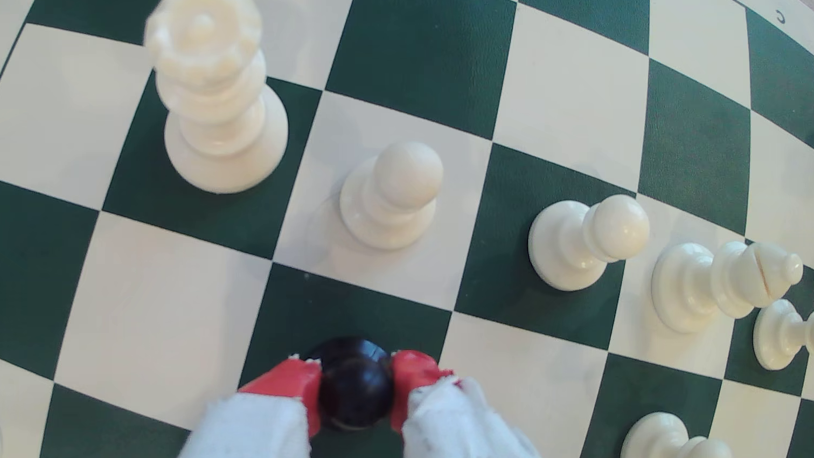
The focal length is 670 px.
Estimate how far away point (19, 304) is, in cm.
12.6
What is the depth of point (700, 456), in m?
0.104
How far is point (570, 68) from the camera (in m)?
0.141
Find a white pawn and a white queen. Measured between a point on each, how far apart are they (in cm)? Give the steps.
White pawn: pixel (392, 193), depth ≈ 10.7 cm
White queen: pixel (217, 99), depth ≈ 9.5 cm
Gap across the image ≈ 3.0 cm
Depth gap = 10.7 − 9.5 = 1.2 cm
Total distance = √(gap across the image² + depth gap²) = √(3.0² + 1.2²) = 3.2 cm
